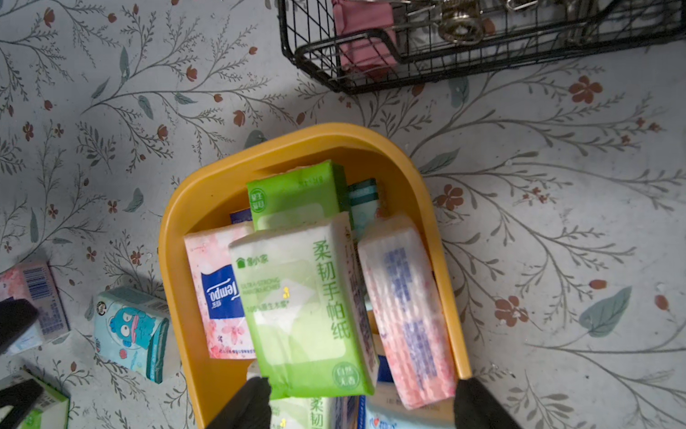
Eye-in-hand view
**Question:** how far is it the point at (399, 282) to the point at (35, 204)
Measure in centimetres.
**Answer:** It's about 41.5 cm.

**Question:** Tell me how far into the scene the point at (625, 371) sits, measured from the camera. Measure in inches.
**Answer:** 6.6 in or so.

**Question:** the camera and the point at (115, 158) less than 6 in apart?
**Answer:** nope

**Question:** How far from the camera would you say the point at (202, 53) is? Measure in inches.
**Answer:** Roughly 10.3 in.

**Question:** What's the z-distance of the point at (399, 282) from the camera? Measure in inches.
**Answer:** The depth is 5.3 in.

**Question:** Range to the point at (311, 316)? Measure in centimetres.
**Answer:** 13.8 cm, roughly.

